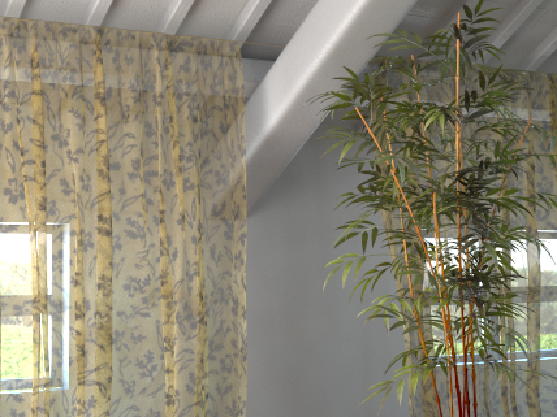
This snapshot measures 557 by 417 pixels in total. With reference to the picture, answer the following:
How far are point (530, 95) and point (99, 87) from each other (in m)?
9.33

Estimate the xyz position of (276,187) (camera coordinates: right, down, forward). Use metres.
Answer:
(-0.01, -0.13, 7.37)

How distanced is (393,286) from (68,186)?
5.10 meters

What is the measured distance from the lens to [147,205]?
11.9 meters

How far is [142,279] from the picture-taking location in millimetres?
11673

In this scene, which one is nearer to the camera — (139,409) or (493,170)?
(493,170)

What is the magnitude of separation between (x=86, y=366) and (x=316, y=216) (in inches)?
186

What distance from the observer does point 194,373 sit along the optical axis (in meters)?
11.1

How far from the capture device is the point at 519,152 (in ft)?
37.9

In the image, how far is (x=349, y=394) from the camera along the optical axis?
750 cm

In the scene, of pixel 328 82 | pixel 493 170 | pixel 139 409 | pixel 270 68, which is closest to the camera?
pixel 493 170

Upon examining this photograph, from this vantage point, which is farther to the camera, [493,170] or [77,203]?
[77,203]

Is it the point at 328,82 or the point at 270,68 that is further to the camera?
the point at 270,68

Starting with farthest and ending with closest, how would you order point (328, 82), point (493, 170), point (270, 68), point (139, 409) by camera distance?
point (139, 409)
point (270, 68)
point (328, 82)
point (493, 170)

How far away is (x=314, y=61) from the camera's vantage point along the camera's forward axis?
19.5 feet

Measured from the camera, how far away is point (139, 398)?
37.8ft

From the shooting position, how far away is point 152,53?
470 inches

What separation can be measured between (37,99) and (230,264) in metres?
8.51

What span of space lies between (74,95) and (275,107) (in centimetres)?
628

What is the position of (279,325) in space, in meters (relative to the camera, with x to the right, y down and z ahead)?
(0.01, 0.73, 7.30)

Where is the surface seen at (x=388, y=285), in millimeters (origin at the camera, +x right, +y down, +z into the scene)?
(735, 509, 7718)

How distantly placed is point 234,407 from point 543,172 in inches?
155

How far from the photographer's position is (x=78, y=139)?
12.0m
